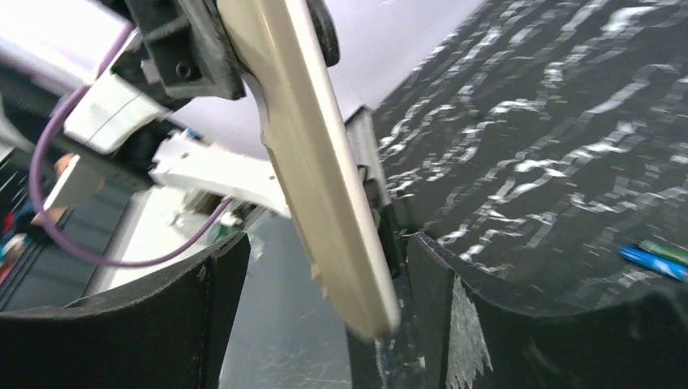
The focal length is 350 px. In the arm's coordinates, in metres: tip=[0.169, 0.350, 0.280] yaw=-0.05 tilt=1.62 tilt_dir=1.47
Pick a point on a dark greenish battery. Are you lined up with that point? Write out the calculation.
Dark greenish battery: at (672, 254)
Where the gripper would land if lowered vertically: (573, 371)
Error right in the picture ≈ 0.101 m
Error up in the picture ≈ 0.055 m
Picture right, in the arm's axes = (cos(yaw), sin(yaw)) = (cos(-0.05), sin(-0.05)) = (0.999, -0.050)
Picture up, in the arm's axes = (-sin(yaw), cos(yaw)) = (0.050, 0.999)
Move = error right × picture right + error up × picture up = 0.101 × (0.999, -0.050) + 0.055 × (0.050, 0.999) = (0.104, 0.050) m
New position = tip + move = (0.169, 0.350) + (0.104, 0.050) = (0.273, 0.400) m
Length of the move = √(0.104² + 0.050²) = 0.115 m
Lined up (within 0.02 m)? 0.115 ≥ 0.02, so no
